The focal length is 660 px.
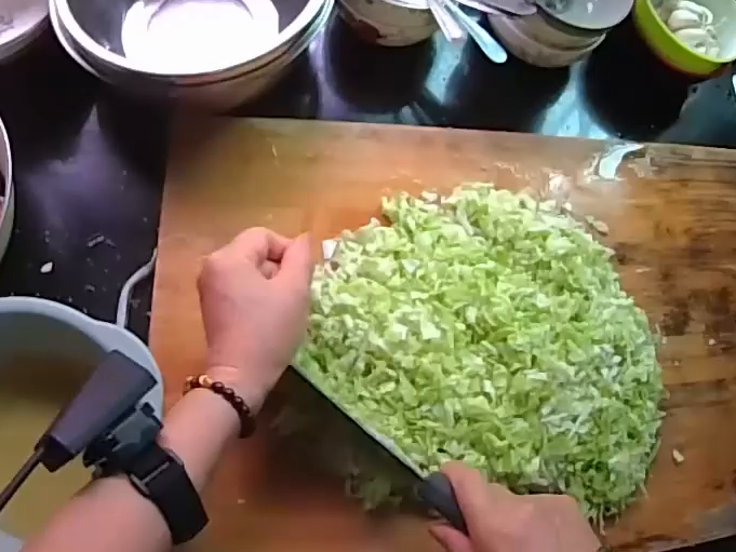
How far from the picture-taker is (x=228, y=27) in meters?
0.524

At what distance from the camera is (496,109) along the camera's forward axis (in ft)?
2.238

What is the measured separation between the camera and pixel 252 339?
0.365 meters

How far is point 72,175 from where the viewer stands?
0.518 metres

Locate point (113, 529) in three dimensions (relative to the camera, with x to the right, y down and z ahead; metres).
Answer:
(-0.115, 0.123, 0.279)

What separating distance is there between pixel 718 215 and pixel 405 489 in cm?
37.5

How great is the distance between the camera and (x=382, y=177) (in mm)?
513

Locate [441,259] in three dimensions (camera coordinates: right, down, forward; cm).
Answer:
(5.4, -1.1, 48.5)

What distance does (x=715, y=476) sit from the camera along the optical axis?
490mm

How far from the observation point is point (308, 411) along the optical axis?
17.62 inches

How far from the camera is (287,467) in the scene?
0.454 metres

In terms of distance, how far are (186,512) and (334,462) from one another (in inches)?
6.06

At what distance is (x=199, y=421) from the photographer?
33.4 centimetres

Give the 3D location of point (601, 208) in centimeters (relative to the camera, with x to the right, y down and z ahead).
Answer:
(20.0, -5.2, 53.9)
